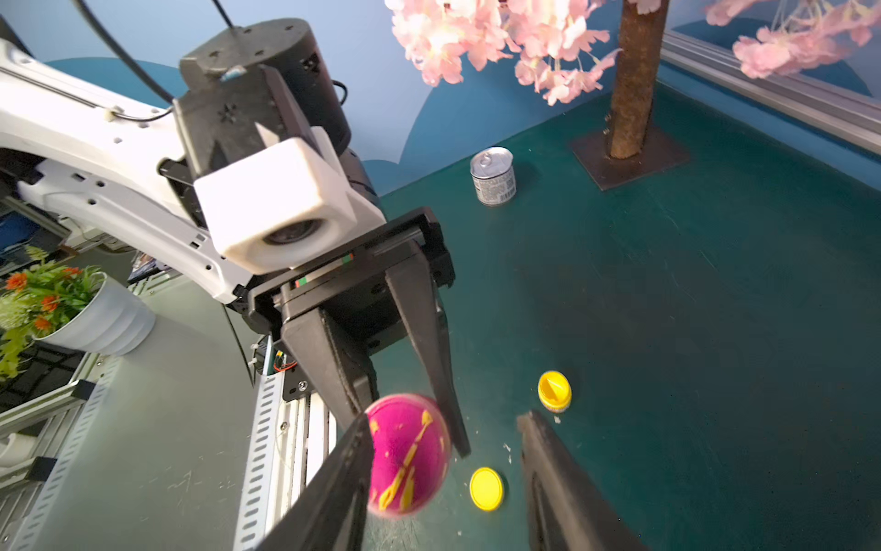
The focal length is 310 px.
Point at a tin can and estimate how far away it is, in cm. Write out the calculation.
Pixel: (493, 161)
Endpoints: (490, 148), (496, 205)
Apparent span = √((496 − 490)² + (205 − 148)²) = 57 px
Actual span ≈ 9.7 cm
Distance = focal length × actual span / apparent span = 310 × 9.7 / 57 = 52.8 cm
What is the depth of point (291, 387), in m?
0.46
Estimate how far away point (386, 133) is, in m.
0.63
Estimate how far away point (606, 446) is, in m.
0.31
